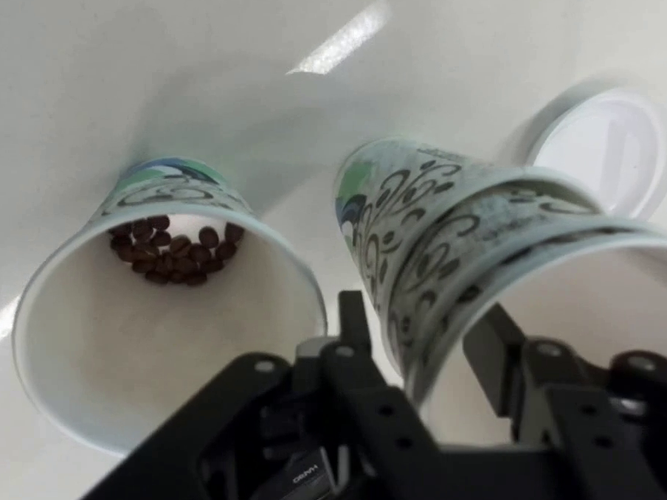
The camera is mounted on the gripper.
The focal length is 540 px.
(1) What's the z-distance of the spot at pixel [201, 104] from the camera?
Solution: 239 millimetres
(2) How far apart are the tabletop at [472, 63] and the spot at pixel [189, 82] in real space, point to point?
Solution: 134 millimetres
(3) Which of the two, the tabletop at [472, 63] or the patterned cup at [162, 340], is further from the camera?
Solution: the tabletop
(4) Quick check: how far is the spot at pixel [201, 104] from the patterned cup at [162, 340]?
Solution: 104 millimetres
